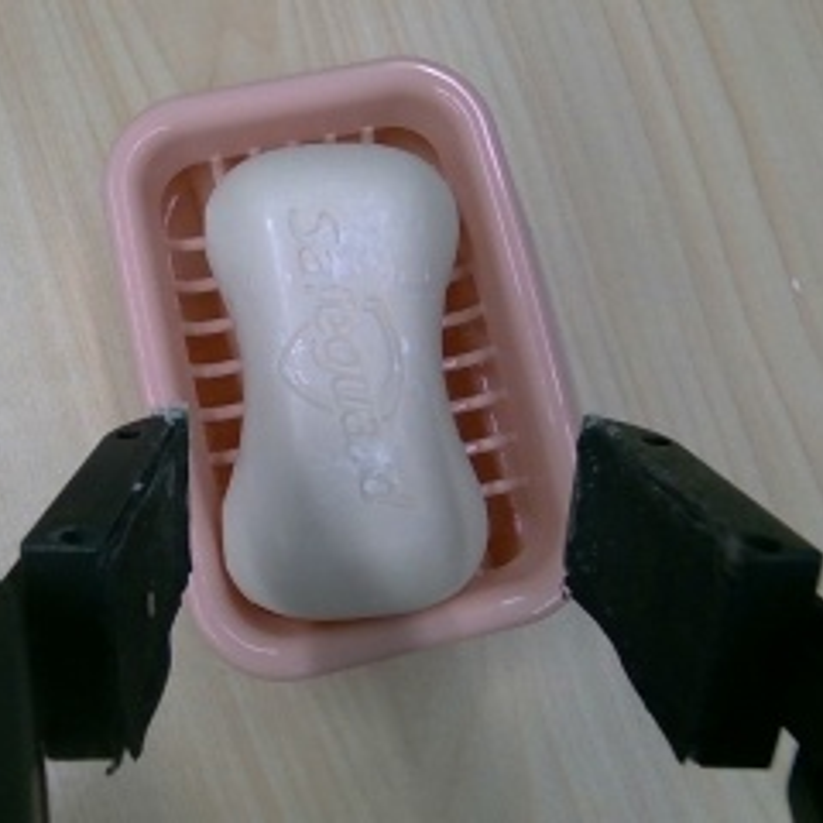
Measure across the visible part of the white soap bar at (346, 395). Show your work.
Physical size ~ 9.0 cm
Opposite edges: (332, 144), (359, 617)
Apparent size = sqrt((359 - 332)**2 + (617 - 144)**2) = 474 px
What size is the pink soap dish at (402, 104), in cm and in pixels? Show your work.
Physical size ~ 11.9 cm
Opposite edges: (288, 81), (413, 647)
Apparent size = sqrt((413 - 288)**2 + (647 - 81)**2) = 580 px
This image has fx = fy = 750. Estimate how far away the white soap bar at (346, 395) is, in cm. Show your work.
Depth = focal length * physical size / apparent size = 750 * 9.0 / 474 = 14.2 cm
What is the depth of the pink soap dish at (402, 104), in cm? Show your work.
Depth = focal length * physical size / apparent size = 750 * 11.9 / 580 = 15.4 cm
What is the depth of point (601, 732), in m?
0.18
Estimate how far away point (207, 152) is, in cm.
15.7
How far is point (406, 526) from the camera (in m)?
0.13
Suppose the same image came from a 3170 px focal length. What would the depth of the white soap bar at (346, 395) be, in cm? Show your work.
Depth = focal length * physical size / apparent size = 3170 * 9.0 / 474 = 60.2 cm
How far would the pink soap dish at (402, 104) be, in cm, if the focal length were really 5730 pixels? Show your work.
Depth = focal length * physical size / apparent size = 5730 * 11.9 / 580 = 117.6 cm
